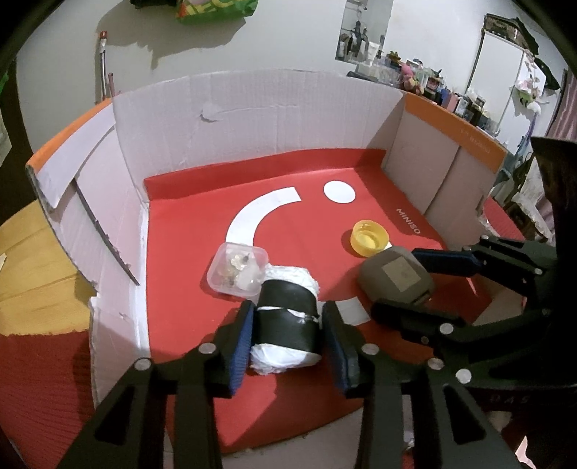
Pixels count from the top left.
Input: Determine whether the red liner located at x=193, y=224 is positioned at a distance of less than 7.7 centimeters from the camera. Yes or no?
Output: No.
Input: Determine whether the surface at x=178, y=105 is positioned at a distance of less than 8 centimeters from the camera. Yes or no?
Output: No.
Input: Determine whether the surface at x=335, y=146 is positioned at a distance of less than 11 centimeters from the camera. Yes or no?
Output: No.
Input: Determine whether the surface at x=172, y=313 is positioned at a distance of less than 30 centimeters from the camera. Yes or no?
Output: Yes.
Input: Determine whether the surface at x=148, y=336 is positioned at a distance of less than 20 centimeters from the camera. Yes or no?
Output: Yes.
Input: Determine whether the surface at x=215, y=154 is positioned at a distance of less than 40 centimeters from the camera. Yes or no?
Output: Yes.
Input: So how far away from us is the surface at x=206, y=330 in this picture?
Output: 11.6 centimeters.
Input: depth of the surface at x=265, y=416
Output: 8.5 centimeters.
